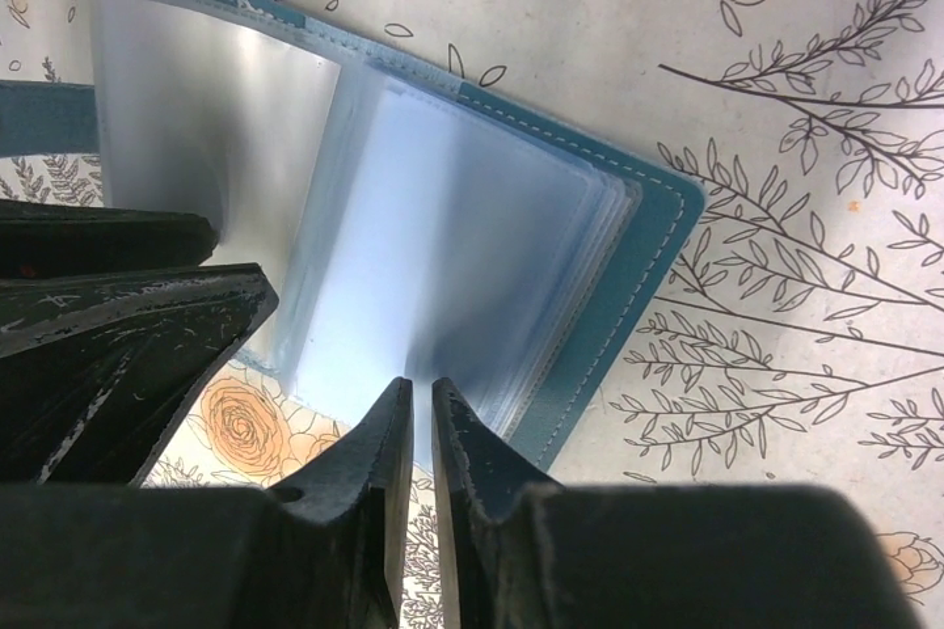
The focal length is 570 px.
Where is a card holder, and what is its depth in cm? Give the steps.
Pixel: (463, 239)
Endpoints: (35, 85), (620, 348)
Size in pixels = sqrt((620 - 35)^2 + (348 - 85)^2) = 641 px
Real size ≈ 16.1 cm
Distance = focal length * real size / size in pixels = 570 * 16.1 / 641 = 14.3 cm
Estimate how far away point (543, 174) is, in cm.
12.8
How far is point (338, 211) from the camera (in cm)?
15.2
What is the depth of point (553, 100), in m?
0.125
